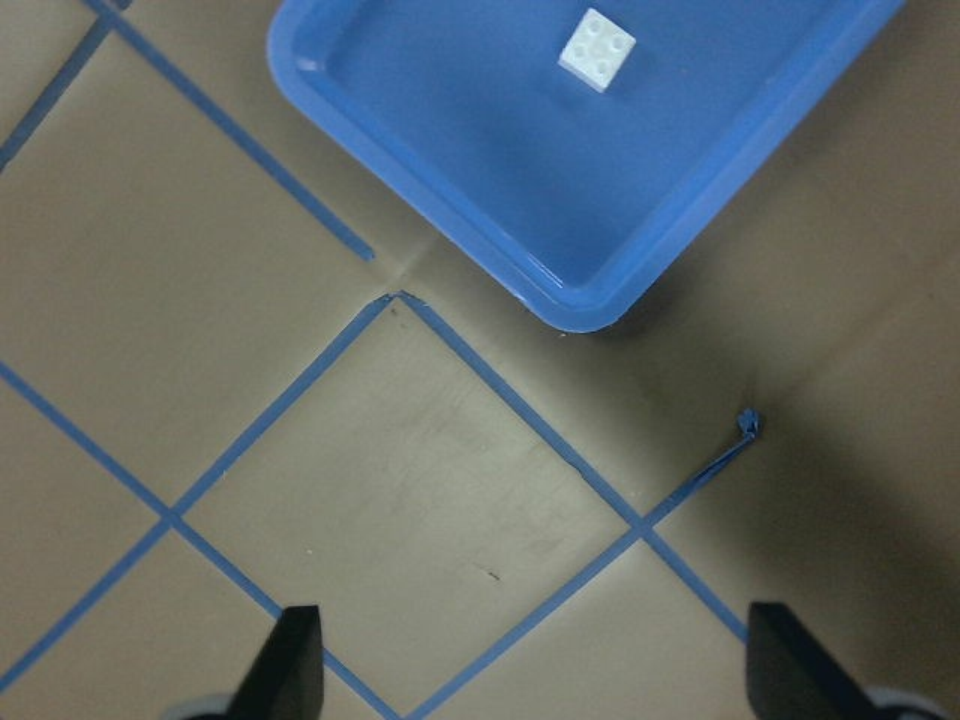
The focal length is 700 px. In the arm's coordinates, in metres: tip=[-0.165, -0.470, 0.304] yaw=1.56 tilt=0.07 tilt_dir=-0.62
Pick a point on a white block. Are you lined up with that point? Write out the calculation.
White block: at (597, 48)
Going straight down, the gripper lands at: (524, 368)
Offset right in the image ≈ 0.045 m
Offset up in the image ≈ 0.193 m
Image right, in the arm's axes = (cos(yaw), sin(yaw)) = (cos(1.56), sin(1.56)) = (0.011, 1.000)
Image up, in the arm's axes = (-sin(yaw), cos(yaw)) = (-1.000, 0.011)
Move = offset right × image right + offset up × image up = 0.045 × (0.011, 1.000) + 0.193 × (-1.000, 0.011) = (-0.193, 0.047) m
New position = tip + move = (-0.165, -0.470) + (-0.193, 0.047) = (-0.358, -0.423) m
Distance to move = √((-0.193)² + 0.047²) = 0.199 m
Lined up (within 0.02 m)? 0.199 ≥ 0.02, so no
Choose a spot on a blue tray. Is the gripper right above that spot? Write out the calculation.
Blue tray: at (572, 188)
Going straight down, the gripper lands at: (524, 368)
Offset right in the image ≈ 0.032 m
Offset up in the image ≈ 0.116 m
Image right, in the arm's axes = (cos(yaw), sin(yaw)) = (cos(1.56), sin(1.56)) = (0.011, 1.000)
Image up, in the arm's axes = (-sin(yaw), cos(yaw)) = (-1.000, 0.011)
Move = offset right × image right + offset up × image up = 0.032 × (0.011, 1.000) + 0.116 × (-1.000, 0.011) = (-0.116, 0.033) m
New position = tip + move = (-0.165, -0.470) + (-0.116, 0.033) = (-0.281, -0.437) m
Distance to move = √((-0.116)² + 0.033²) = 0.121 m
Lined up (within 0.02 m)? 0.121 ≥ 0.02, so no
